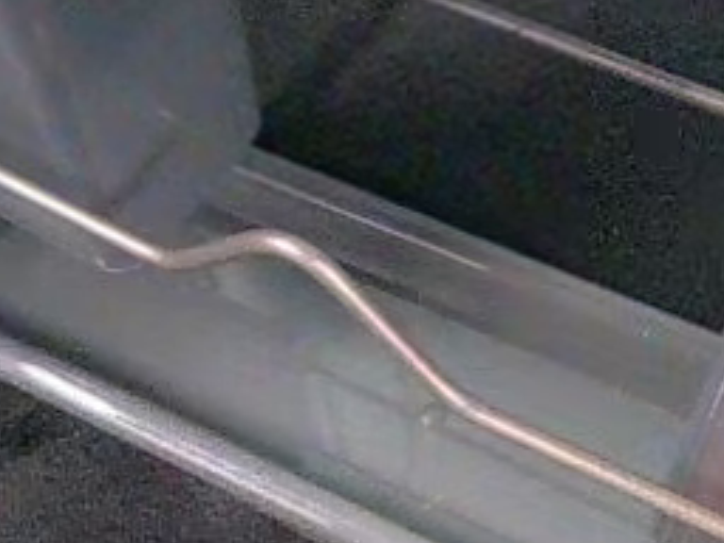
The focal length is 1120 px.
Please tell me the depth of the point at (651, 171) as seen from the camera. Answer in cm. Close to 25.7cm.
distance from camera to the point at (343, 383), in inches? The depth is 8.5in.
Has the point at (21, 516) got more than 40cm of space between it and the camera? no
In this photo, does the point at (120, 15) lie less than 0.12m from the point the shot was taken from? no
